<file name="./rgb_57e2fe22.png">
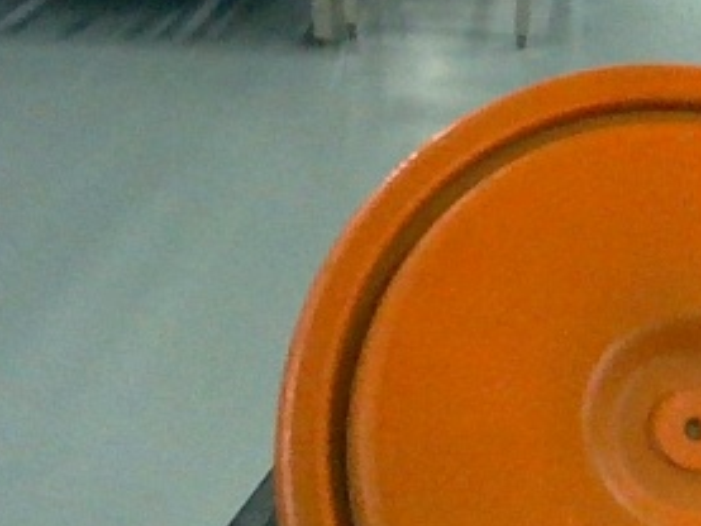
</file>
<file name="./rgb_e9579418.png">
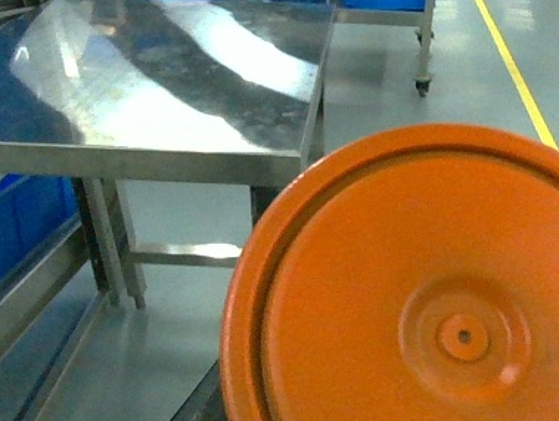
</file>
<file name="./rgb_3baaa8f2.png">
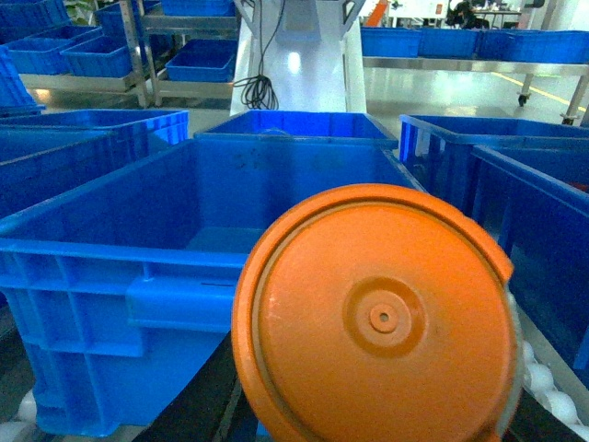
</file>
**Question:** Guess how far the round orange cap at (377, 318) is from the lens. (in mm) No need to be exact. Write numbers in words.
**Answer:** sixty-two millimetres

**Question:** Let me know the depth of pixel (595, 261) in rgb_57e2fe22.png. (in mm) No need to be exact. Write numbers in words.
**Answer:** sixty-five millimetres

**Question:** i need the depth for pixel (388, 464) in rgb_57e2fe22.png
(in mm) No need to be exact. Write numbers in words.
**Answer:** sixty-seven millimetres

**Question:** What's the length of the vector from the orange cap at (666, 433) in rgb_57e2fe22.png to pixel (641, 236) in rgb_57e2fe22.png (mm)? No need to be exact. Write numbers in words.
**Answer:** thirteen millimetres

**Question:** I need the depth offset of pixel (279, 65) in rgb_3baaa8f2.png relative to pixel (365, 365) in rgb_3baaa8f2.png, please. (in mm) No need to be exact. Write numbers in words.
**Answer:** one thousand one hundred seventy-four millimetres

